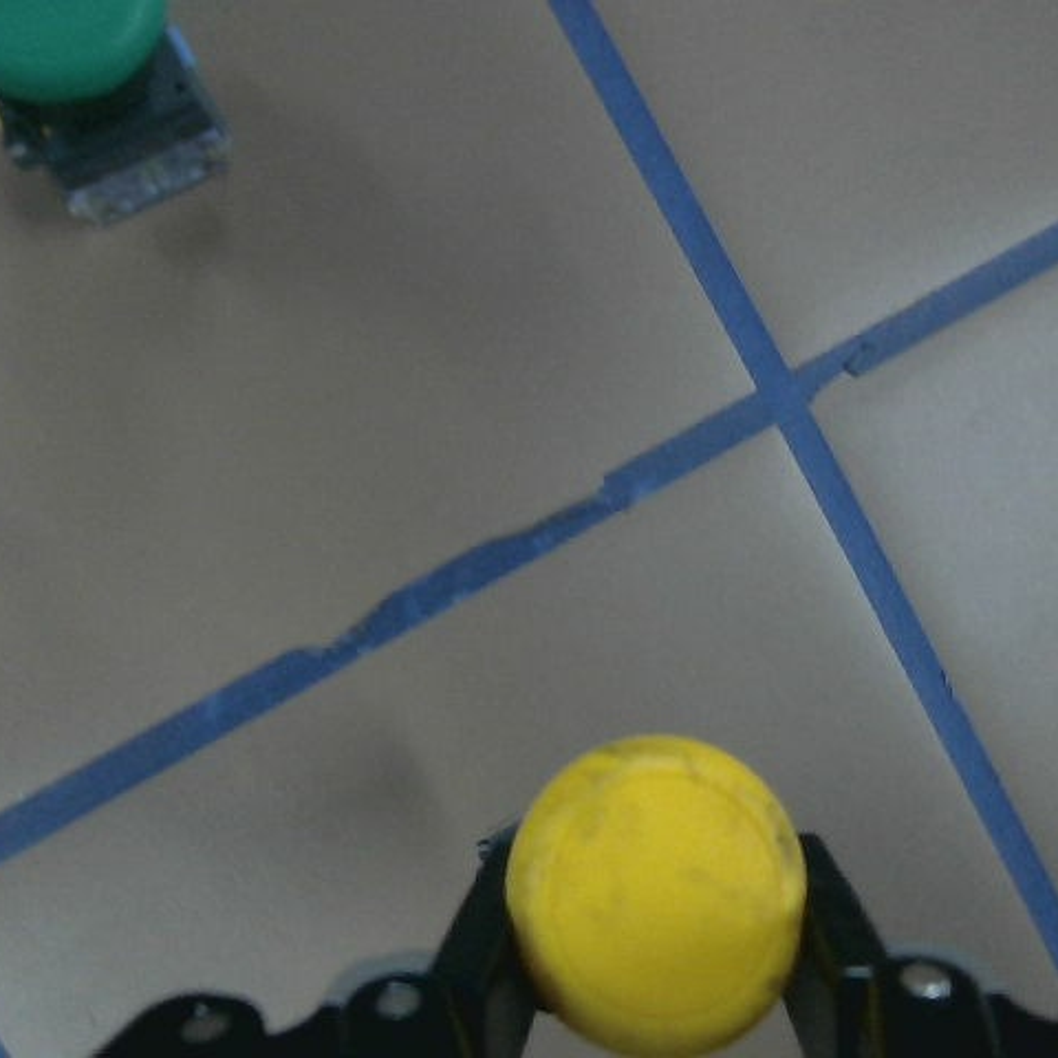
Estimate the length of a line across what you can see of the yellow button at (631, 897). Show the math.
Real span ≈ 3.8 cm
Endpoints: (508, 897), (803, 897)
Apparent span = 803 - 508 = 295 px
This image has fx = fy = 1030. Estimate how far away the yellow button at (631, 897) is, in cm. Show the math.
Depth = focal length · real span / apparent span = 1030 · 3.8 / 295 = 13.3 cm
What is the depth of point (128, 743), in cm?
23.2
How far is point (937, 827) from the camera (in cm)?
27.3
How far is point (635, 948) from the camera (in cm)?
12.6
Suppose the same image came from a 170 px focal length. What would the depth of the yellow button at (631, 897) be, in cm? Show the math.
Depth = focal length · real span / apparent span = 170 · 3.8 / 295 = 2.2 cm
